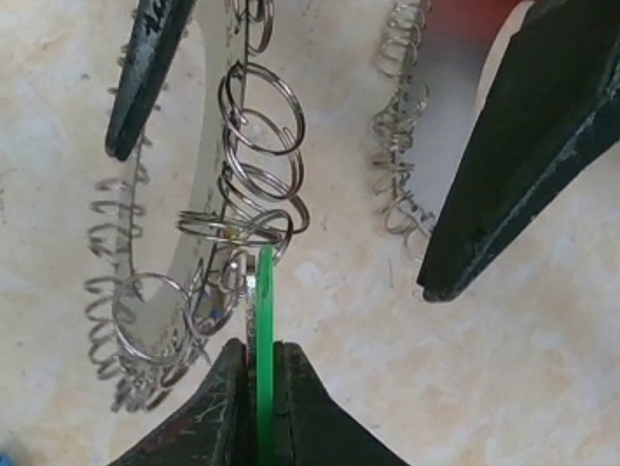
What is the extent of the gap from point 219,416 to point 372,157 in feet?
0.999

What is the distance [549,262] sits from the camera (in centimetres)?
45.9

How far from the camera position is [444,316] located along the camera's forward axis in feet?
1.439

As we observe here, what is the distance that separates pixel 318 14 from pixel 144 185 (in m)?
0.126

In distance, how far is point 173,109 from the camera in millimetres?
345

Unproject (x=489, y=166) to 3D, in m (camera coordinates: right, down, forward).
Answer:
(0.038, -0.014, 0.148)

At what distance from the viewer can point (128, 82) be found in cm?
12.5

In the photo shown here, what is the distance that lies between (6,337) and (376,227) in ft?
0.693

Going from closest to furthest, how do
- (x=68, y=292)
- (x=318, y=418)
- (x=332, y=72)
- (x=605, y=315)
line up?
(x=318, y=418), (x=68, y=292), (x=332, y=72), (x=605, y=315)

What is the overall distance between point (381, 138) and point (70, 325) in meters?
0.197

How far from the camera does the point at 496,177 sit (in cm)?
14.3

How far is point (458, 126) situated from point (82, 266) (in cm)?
22.5

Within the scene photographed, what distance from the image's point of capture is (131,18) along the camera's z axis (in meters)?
0.327

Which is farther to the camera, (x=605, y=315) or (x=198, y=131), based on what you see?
(x=605, y=315)

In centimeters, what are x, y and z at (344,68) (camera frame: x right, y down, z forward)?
(1.8, -8.8, 37.3)

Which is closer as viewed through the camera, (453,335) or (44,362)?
(44,362)

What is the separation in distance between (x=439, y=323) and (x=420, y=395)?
0.051 meters

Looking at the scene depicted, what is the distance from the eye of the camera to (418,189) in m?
0.405

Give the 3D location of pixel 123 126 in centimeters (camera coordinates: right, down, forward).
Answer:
(-3.5, -2.0, 13.0)

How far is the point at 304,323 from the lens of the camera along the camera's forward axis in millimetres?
403

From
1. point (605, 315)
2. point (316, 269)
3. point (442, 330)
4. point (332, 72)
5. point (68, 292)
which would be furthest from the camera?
point (605, 315)

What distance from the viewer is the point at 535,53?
152mm

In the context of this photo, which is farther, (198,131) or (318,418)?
(198,131)
